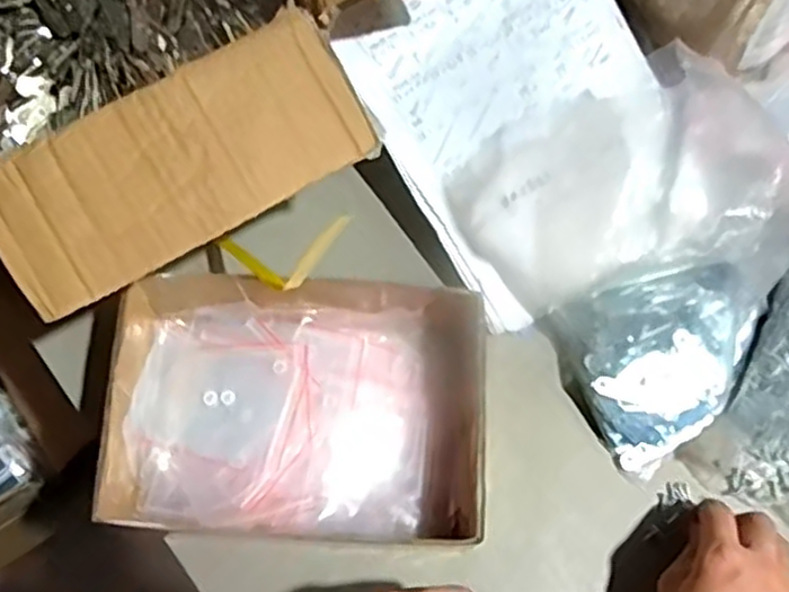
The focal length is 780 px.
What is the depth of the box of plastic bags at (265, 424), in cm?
55.4
